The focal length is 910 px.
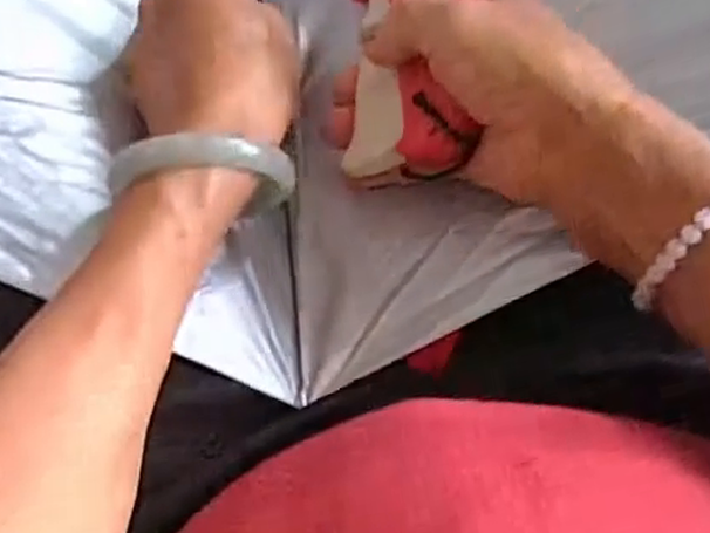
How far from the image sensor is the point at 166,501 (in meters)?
0.328

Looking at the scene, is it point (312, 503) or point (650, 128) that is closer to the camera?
point (312, 503)

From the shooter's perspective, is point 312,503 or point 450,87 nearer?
point 312,503

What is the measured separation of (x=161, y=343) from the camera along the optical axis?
0.311 m

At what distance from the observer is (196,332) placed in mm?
355

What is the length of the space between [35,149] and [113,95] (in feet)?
0.147

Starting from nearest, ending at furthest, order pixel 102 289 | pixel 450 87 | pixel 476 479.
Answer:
1. pixel 476 479
2. pixel 102 289
3. pixel 450 87

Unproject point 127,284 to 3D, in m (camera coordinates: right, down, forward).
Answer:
(-0.073, 0.006, 0.295)

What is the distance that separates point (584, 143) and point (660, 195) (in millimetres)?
31

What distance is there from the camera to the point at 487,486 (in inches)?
10.05

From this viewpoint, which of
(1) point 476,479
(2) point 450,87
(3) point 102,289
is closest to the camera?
(1) point 476,479

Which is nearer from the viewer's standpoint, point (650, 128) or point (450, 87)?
point (650, 128)

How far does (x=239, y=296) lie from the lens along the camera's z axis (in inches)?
14.56

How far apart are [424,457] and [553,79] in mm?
135

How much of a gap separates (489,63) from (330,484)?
0.512 ft

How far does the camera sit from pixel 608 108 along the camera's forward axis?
302 millimetres

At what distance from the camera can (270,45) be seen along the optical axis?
36.1cm

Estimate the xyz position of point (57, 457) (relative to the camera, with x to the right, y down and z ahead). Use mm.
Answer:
(-85, 54, 264)

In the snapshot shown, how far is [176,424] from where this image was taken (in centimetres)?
34.2

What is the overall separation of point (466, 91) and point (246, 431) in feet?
0.498

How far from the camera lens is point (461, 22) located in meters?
0.328

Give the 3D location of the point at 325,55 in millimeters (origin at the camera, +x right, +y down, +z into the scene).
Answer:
(-14, -102, 440)

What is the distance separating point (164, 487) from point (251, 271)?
0.307 feet
